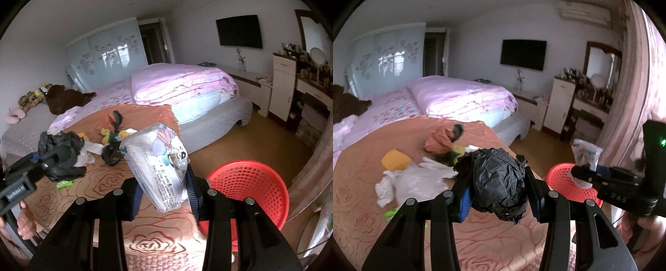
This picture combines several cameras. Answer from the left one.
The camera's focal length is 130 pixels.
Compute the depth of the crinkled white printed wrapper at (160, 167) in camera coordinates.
9.1 centimetres

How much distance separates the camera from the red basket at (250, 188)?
27.4 centimetres

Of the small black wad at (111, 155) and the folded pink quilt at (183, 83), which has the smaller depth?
the small black wad

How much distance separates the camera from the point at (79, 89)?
297.1 centimetres

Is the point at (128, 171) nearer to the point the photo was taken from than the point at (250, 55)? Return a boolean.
true

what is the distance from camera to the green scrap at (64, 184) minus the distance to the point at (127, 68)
-303.6 centimetres

